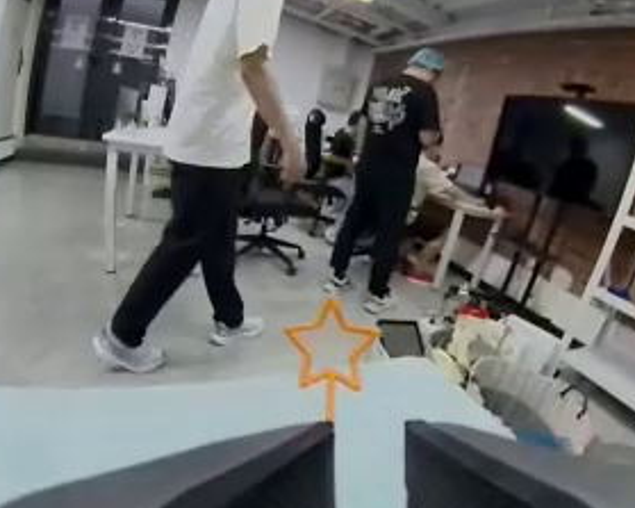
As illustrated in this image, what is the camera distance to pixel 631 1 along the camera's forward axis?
1537mm

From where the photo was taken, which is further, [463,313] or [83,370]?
[463,313]

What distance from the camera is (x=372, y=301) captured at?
83.90 inches

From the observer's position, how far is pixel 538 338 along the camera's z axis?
69.00 inches

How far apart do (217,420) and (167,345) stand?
1261 millimetres

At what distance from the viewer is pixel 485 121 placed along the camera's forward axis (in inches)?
118.41

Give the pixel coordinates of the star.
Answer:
(328, 349)

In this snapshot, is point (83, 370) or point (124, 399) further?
point (83, 370)

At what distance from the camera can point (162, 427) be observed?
0.311 m

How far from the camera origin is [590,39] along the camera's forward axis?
1.974 metres

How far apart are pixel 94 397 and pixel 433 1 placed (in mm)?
4600

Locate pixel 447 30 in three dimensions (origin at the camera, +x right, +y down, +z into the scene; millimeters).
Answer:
(1478, -2735, 3524)

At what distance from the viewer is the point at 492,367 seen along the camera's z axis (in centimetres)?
103.5

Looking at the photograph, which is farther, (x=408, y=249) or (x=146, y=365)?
(x=408, y=249)

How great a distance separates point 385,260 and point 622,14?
259.2cm

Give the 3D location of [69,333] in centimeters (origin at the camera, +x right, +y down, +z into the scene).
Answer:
(-107.3, 33.1, 133.5)

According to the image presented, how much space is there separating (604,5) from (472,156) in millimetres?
1822

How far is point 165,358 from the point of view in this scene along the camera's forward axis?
1364mm

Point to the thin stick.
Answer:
(331, 399)
